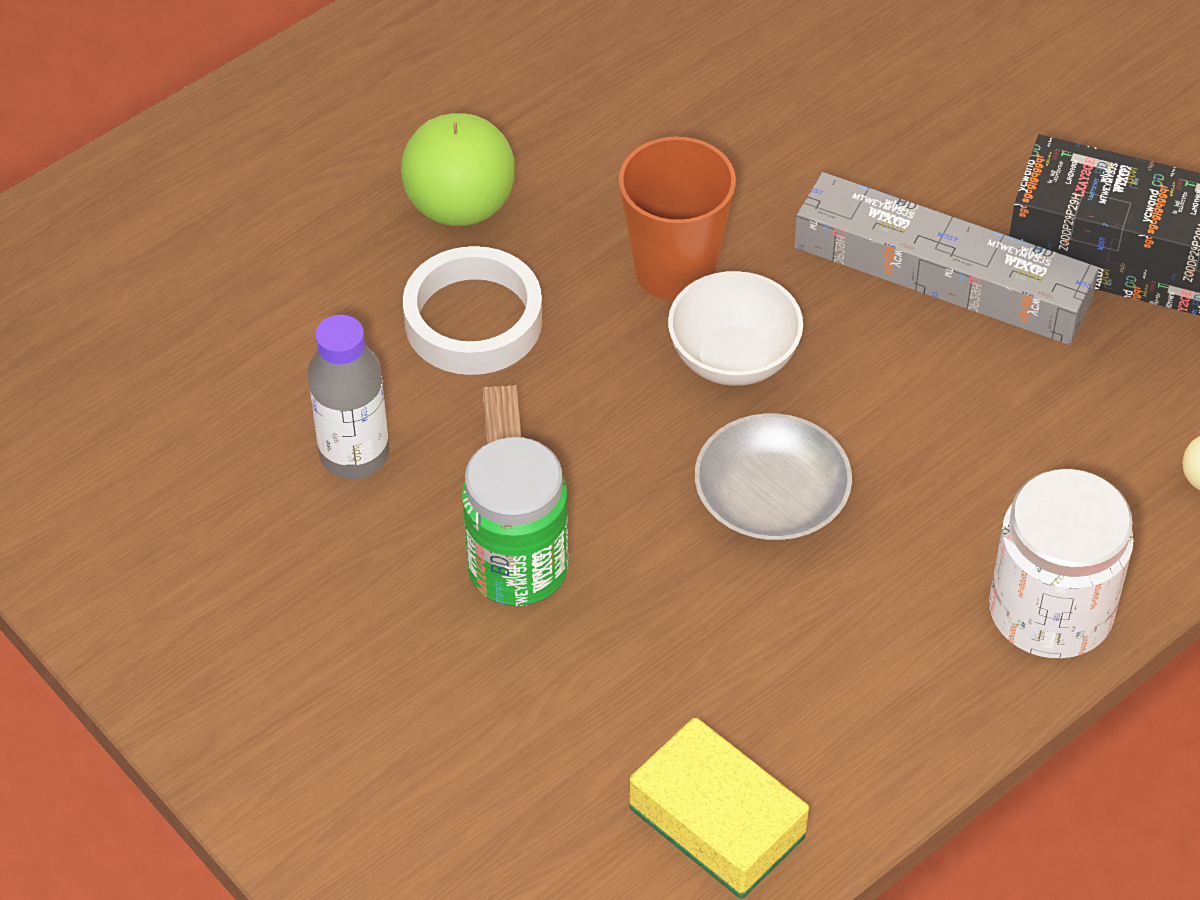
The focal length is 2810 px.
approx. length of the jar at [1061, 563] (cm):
12
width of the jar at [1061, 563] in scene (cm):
8
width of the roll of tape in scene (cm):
9
